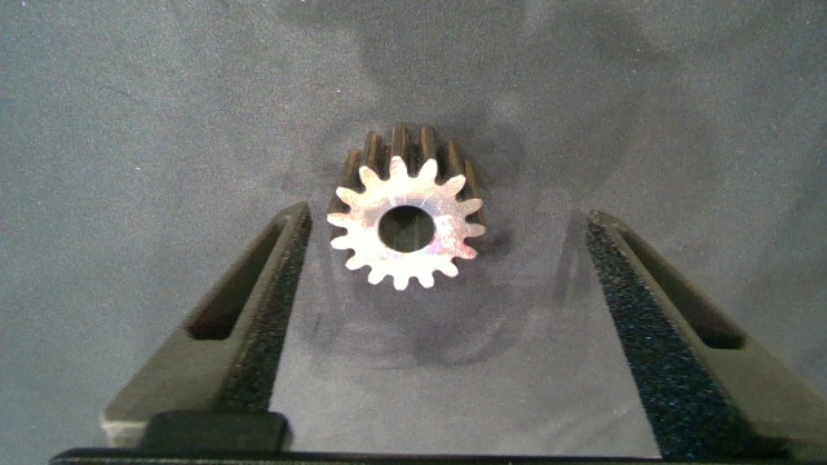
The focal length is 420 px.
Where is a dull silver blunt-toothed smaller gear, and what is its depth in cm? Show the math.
Location: (392, 181)
Endpoints: (328, 216), (479, 199)
Apparent size = √((479 - 328)² + (216 - 199)²) = 152 px
Real size ≈ 3.8 cm
Depth = focal length × real size / apparent size = 420 × 3.8 / 152 = 10.5 cm
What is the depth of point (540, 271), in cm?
15.1
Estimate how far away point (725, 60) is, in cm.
11.3
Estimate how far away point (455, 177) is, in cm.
10.0
